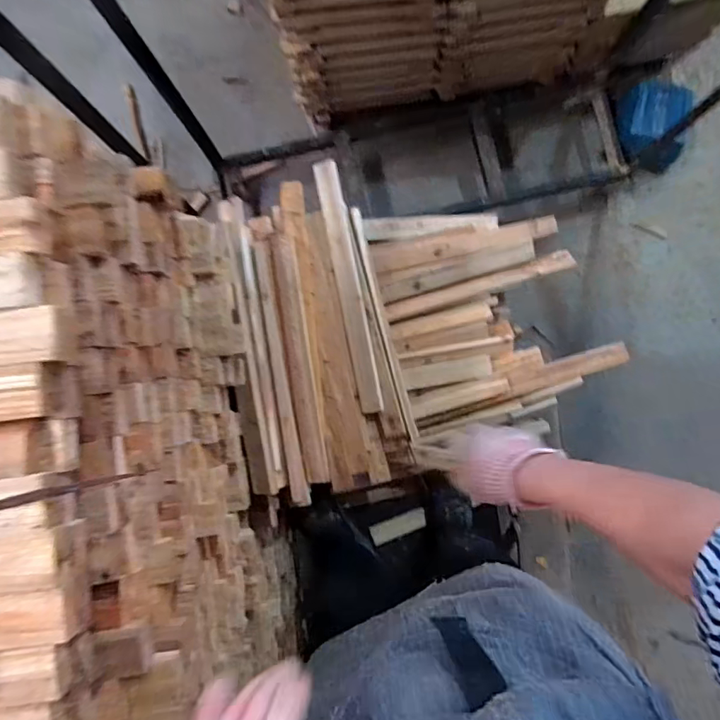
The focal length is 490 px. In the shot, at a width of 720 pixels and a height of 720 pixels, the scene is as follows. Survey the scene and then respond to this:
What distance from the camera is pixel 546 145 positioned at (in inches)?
84.19

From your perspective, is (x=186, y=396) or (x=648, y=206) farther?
(x=648, y=206)

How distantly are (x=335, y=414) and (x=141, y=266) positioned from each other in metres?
0.56

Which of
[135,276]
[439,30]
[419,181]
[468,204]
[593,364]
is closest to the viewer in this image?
[135,276]

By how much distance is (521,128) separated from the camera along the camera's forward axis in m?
2.06

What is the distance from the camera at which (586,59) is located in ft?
5.83

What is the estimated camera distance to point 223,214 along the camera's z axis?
2.908 feet

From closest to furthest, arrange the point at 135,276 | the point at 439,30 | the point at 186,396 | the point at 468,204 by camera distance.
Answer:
the point at 135,276 → the point at 186,396 → the point at 439,30 → the point at 468,204

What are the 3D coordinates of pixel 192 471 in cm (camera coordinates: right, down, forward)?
(-21.8, 14.5, 63.3)

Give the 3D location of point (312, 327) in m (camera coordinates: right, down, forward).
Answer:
(-0.096, -0.066, 0.996)

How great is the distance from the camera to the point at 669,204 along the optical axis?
204.2 cm

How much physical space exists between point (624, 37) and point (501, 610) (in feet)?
6.33

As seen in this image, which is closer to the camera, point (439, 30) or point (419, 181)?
point (439, 30)

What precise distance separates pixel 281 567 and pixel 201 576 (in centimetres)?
55.3

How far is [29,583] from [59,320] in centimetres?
20.1

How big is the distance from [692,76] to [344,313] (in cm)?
203.1

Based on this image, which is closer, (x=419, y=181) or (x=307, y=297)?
(x=307, y=297)

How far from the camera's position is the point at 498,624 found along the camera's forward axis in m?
0.47

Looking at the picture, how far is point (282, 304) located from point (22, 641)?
27.30 inches

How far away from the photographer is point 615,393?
212.9 centimetres

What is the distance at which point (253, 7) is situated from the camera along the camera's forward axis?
6.881 ft

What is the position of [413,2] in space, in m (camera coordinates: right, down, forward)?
(0.170, -1.136, 1.547)

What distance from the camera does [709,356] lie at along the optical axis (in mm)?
2057
